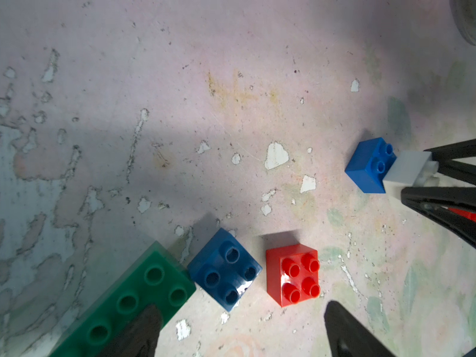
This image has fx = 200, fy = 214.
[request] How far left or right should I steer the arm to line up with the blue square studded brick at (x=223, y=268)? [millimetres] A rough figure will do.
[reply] left: 11 mm
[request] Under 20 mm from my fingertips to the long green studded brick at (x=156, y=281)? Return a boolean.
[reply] false
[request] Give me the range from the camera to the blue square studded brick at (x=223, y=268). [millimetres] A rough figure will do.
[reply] about 113 mm
